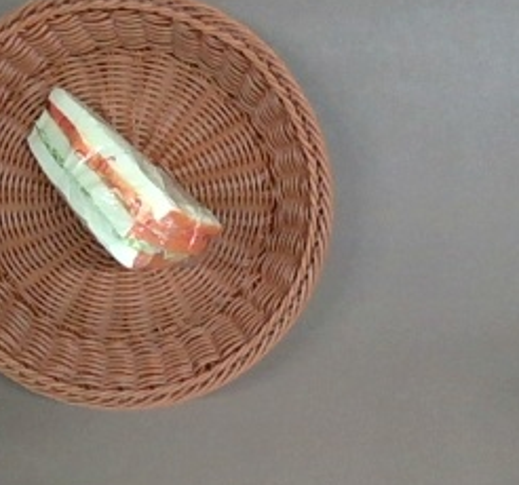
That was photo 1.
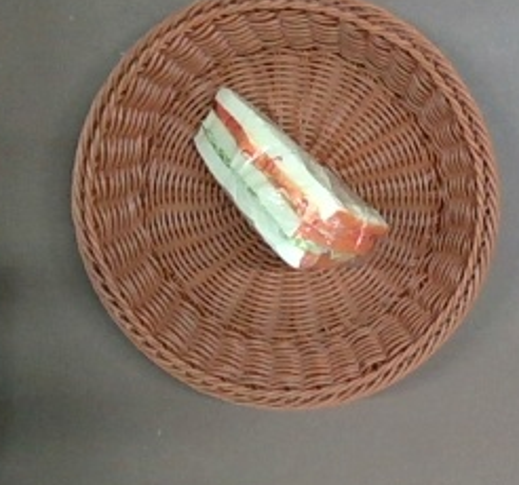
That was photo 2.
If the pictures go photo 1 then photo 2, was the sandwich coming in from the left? yes
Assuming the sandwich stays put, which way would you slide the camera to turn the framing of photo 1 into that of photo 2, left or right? left
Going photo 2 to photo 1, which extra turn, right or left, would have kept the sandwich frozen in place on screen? left
